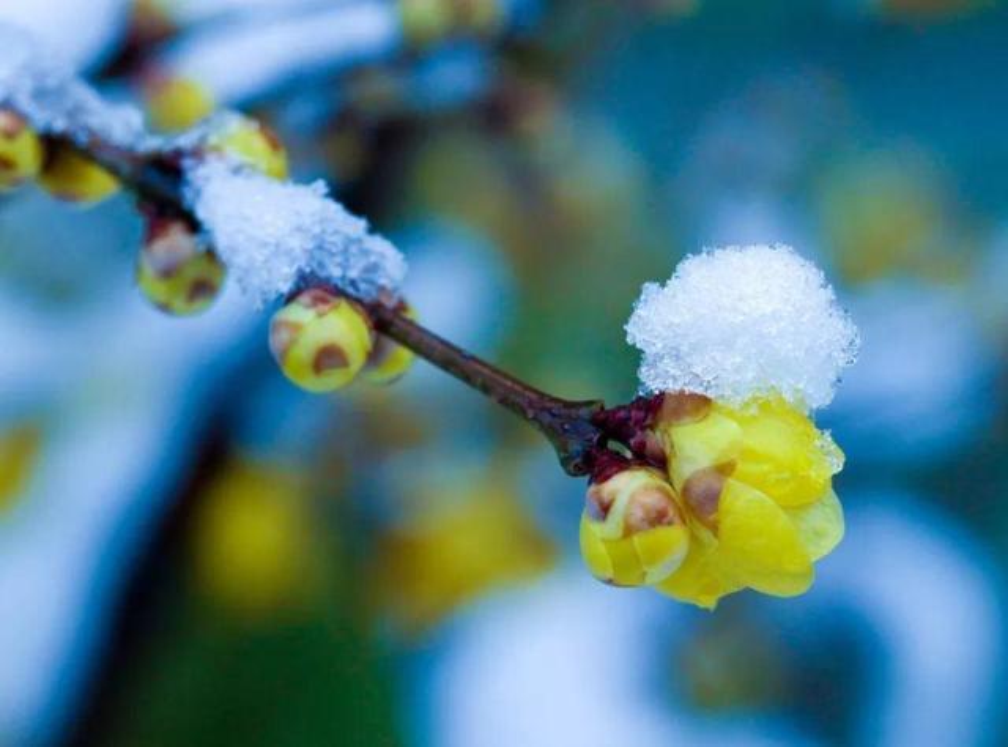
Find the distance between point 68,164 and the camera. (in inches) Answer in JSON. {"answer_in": 7.3}
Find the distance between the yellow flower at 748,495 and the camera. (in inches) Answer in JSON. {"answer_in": 5.8}
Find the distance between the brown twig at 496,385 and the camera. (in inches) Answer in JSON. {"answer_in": 6.0}
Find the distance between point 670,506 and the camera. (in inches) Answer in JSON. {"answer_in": 5.7}
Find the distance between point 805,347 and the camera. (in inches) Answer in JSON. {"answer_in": 5.9}
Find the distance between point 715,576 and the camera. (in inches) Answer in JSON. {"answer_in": 6.0}
